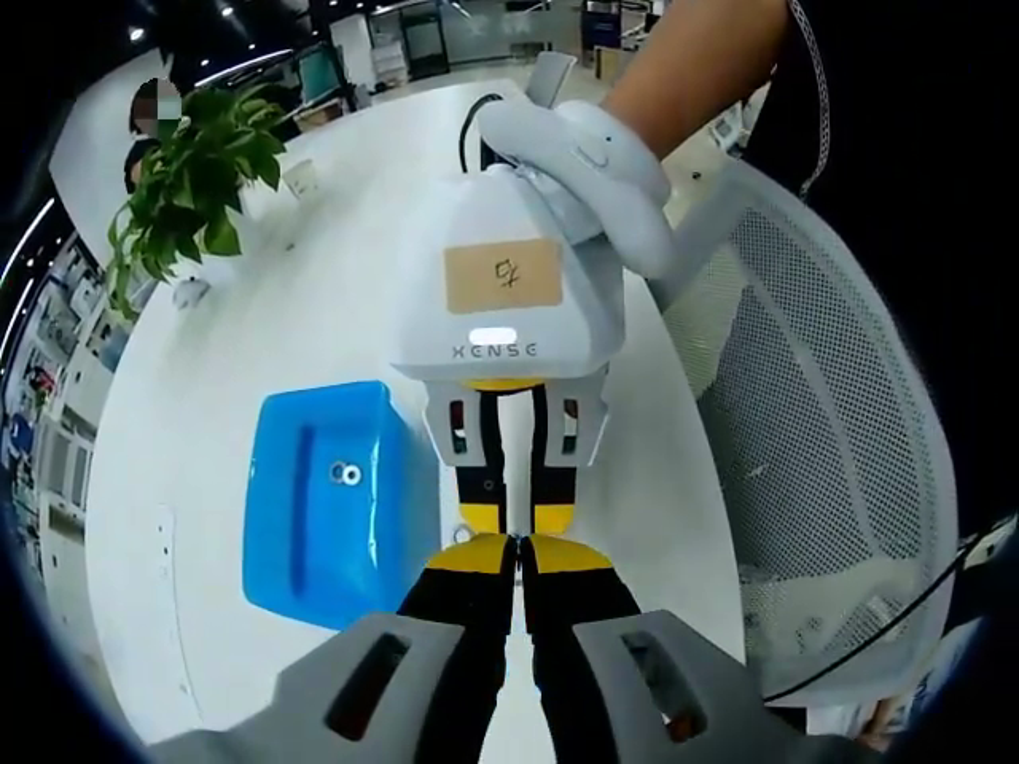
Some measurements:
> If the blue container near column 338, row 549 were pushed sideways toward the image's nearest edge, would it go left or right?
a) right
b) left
b)
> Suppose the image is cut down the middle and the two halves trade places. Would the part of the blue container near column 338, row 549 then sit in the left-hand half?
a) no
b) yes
a)
